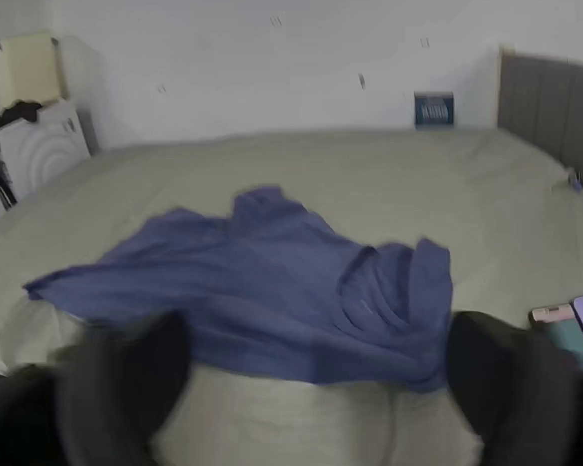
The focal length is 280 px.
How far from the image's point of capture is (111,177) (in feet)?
3.086

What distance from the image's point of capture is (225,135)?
1.297 metres

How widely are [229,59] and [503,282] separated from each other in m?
1.262

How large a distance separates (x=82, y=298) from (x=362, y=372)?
0.481 meters

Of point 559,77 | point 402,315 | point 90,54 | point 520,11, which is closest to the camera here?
point 402,315

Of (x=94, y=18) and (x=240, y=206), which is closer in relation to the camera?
(x=240, y=206)

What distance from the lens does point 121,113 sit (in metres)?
1.346

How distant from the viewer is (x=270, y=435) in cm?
25.9

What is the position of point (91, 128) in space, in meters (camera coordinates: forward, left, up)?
(1.448, 1.295, 0.600)

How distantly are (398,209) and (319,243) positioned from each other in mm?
187

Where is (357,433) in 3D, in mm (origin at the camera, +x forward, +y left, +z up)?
(246, -61, -211)

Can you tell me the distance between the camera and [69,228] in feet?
2.166

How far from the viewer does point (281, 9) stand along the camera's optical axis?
0.909 metres

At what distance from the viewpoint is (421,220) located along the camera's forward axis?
0.499 meters

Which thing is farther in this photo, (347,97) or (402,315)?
(347,97)

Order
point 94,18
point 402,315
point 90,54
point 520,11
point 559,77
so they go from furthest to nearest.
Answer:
point 90,54, point 94,18, point 520,11, point 559,77, point 402,315

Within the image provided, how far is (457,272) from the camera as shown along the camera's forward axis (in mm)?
384

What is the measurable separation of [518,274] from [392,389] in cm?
26.7

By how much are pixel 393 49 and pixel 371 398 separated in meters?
1.158

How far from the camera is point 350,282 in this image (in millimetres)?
400

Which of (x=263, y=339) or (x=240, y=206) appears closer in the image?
(x=263, y=339)

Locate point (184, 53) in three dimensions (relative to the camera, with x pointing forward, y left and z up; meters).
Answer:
(1.092, 0.528, 0.813)

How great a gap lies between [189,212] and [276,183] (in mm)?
225
